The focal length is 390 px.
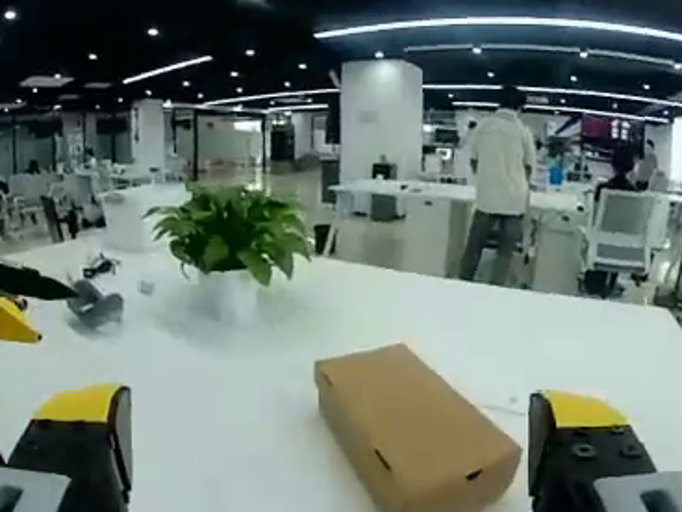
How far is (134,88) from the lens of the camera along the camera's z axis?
18.187 feet

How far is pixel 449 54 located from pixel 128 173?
516.9cm

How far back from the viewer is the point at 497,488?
1.248 feet

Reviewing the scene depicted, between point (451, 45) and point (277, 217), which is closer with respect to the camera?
point (277, 217)

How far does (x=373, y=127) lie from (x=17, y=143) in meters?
6.160

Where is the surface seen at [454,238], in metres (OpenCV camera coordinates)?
(0.998, -0.142, 3.315)

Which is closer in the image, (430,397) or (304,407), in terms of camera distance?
(430,397)

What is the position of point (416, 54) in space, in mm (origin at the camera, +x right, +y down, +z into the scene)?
(1114, -2848, 4983)

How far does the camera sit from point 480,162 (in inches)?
102.72

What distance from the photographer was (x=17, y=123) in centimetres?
478.0

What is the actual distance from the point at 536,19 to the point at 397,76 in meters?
2.448

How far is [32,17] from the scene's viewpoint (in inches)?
96.84

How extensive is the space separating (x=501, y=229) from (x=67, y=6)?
4.416 metres

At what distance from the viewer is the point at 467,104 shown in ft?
18.042

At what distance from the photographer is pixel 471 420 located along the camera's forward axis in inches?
17.23

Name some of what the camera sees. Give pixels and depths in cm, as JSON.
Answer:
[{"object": "white pot", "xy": [230, 297], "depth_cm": 87.3}]

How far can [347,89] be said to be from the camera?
532.5cm

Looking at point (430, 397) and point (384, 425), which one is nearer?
point (384, 425)
